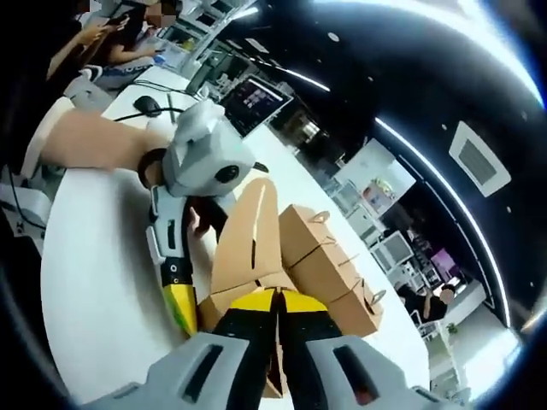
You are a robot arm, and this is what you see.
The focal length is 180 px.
**Question:** What's the camera's distance to the surface at (x=319, y=145) (m)? Format: JSON
**Answer:** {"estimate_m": 4.70}

**Question:** From this vantage point, how far off is the surface at (x=408, y=115) (m)? Format: JSON
**Answer:** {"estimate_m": 2.33}

**Question:** what is distance between the surface at (x=369, y=188) and the surface at (x=385, y=217)
(in m) Format: JSON
**Answer:** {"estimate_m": 1.04}

**Question:** Depth of the surface at (x=369, y=188) from the viewer (m)? Format: JSON
**Answer:** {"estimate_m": 3.56}

